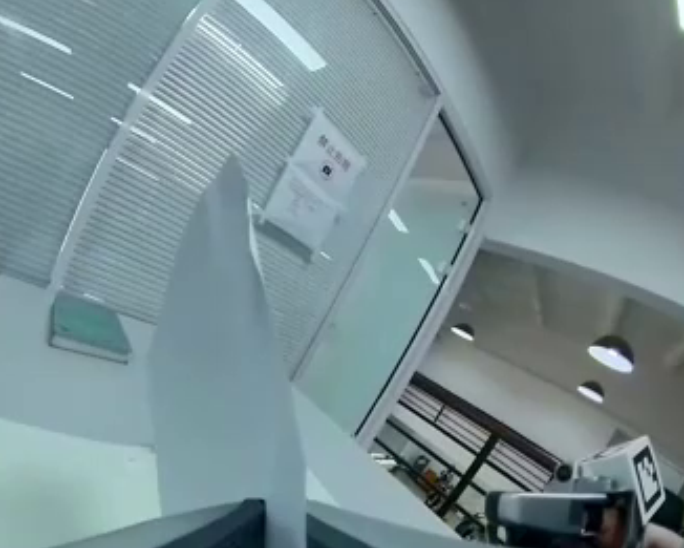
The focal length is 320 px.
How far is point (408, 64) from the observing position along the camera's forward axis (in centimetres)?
148.7

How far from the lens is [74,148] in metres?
0.677

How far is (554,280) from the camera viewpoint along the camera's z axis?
13.428 feet

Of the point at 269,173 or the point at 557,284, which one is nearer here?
the point at 269,173

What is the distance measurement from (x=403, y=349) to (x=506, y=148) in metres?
1.651

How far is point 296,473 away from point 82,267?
3.228ft

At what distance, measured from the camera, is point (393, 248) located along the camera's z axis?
175.8 cm

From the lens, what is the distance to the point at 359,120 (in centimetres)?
135.8

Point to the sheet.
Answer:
[223, 360]

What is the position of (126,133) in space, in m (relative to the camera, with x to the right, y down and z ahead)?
(-0.583, -0.435, 0.767)

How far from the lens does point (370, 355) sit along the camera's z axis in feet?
6.126

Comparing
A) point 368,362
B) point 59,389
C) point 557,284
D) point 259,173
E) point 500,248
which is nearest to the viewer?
point 59,389

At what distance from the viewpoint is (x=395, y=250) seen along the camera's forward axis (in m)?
1.775

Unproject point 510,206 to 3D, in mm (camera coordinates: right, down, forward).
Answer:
(1255, -524, 2360)

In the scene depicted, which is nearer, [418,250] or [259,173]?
[259,173]

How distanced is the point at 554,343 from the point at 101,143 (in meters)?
6.060

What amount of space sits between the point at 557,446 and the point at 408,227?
5.287 meters

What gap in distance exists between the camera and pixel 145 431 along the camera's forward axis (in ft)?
1.255
